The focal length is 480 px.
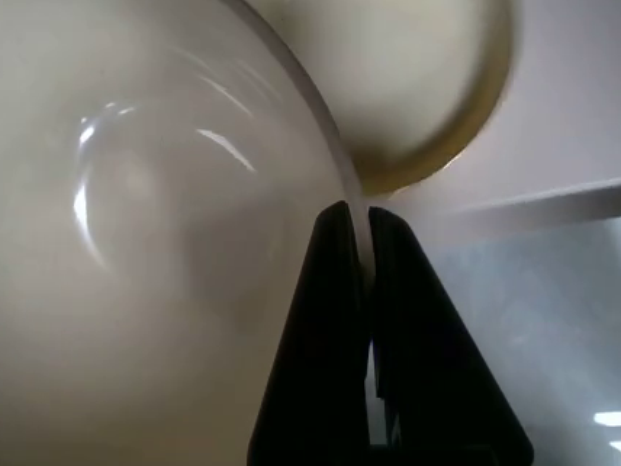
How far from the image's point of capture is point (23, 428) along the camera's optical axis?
15.7cm

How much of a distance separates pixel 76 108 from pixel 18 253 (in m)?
0.056

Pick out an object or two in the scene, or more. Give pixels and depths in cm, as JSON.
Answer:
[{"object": "bowl", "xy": [81, 235], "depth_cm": 18.0}]

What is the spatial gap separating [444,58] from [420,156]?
0.054m

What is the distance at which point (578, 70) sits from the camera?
9.03 inches

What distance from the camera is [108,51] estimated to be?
15.4cm

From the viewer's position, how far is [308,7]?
287 mm

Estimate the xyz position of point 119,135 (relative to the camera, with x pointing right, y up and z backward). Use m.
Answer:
(-0.069, 0.035, -0.173)

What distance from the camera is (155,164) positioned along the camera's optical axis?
173mm

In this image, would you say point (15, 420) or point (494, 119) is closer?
point (15, 420)

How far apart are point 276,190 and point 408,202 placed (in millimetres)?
113

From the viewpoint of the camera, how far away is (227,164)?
166 mm

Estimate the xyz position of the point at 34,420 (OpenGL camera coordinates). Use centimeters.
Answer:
(-9.2, -6.3, -16.0)

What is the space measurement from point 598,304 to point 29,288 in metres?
0.605

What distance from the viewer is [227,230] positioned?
17.1cm

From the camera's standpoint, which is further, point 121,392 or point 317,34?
point 317,34

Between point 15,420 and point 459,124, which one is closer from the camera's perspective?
point 15,420

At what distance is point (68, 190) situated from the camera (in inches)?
6.97
